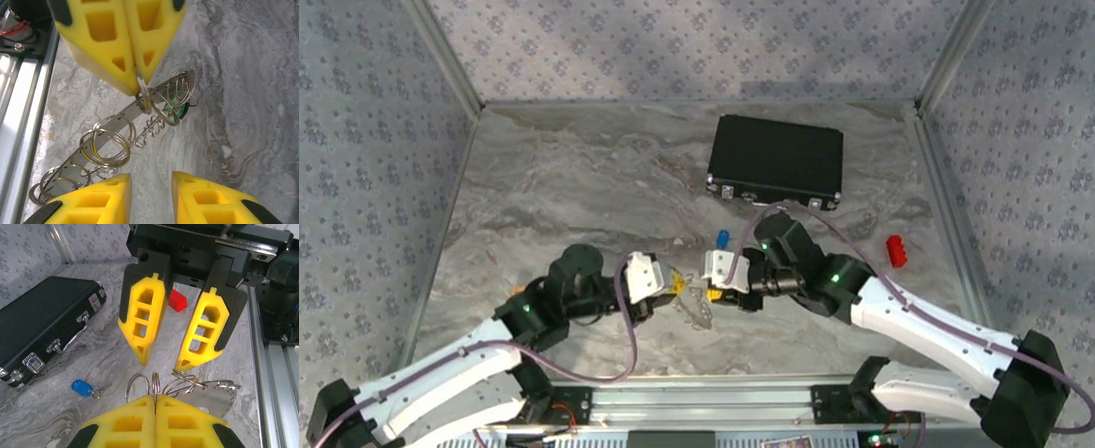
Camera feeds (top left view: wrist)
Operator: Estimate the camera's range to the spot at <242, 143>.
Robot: Estimated at 32.2 cm.
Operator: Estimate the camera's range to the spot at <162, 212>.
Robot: Estimated at 24.5 cm.
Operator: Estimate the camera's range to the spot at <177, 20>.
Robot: Estimated at 7.4 cm.
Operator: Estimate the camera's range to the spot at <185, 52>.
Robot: Estimated at 39.1 cm.
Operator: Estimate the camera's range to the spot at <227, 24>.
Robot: Estimated at 47.2 cm.
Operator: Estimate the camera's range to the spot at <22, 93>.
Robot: Estimated at 27.3 cm.
